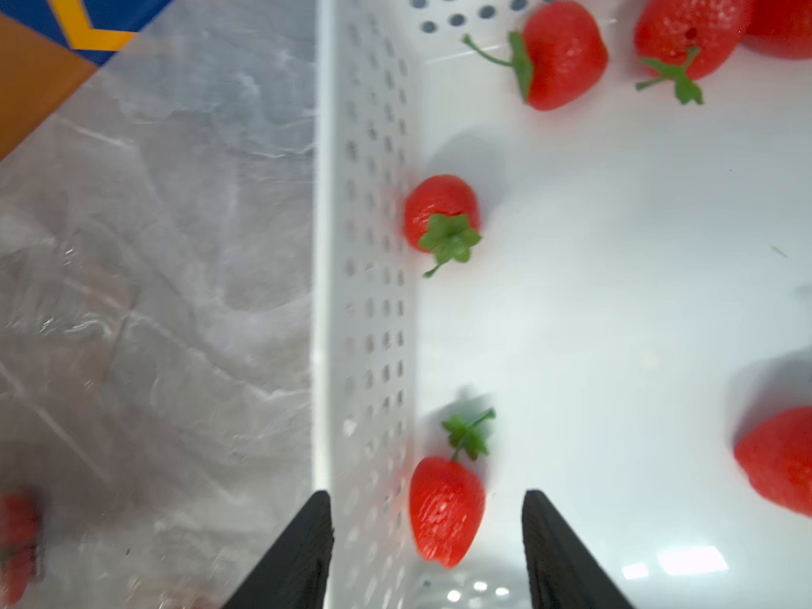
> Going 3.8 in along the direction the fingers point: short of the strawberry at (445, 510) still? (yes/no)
No
